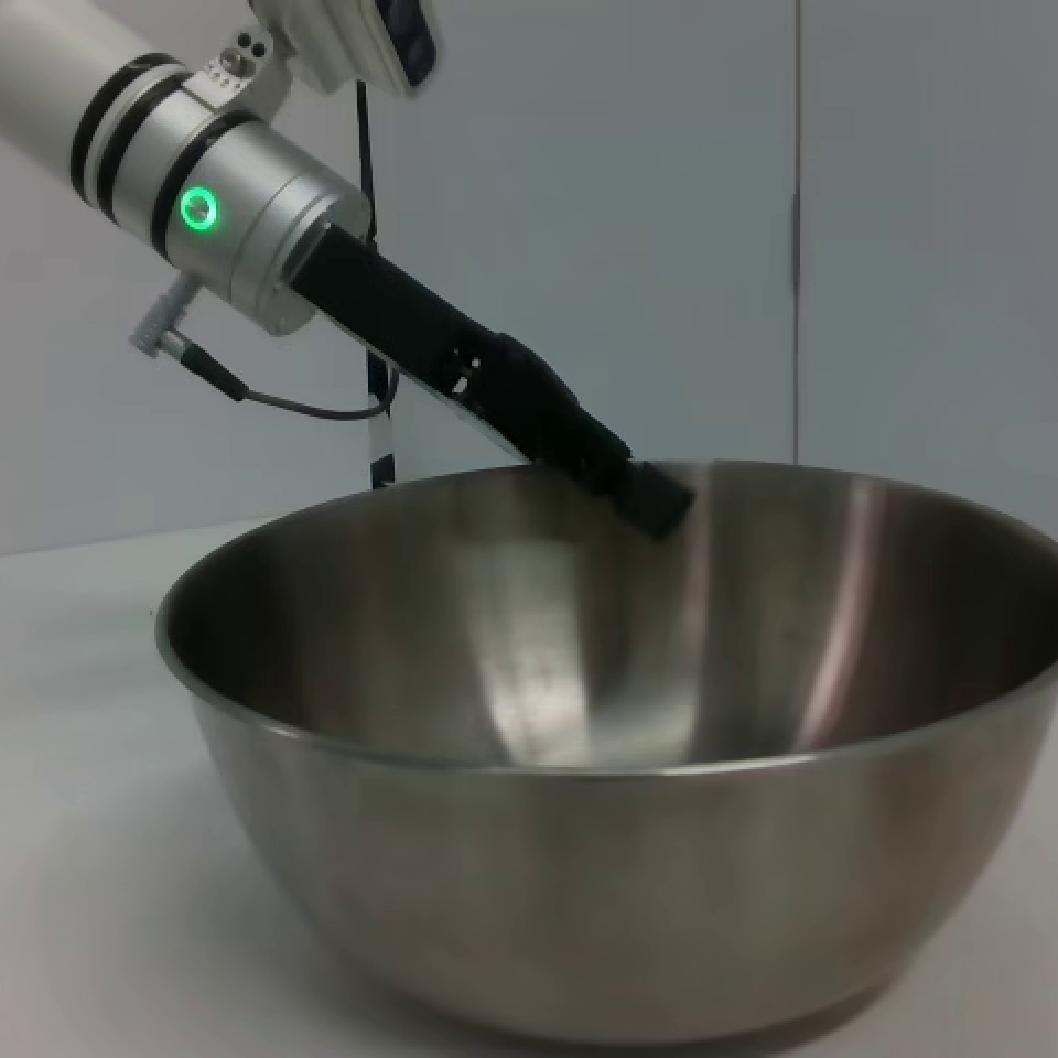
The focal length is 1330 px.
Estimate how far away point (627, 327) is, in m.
0.831
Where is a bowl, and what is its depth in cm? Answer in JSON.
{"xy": [596, 783], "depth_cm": 26.6}
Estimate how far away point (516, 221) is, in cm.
89.9
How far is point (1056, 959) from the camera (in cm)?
36.8
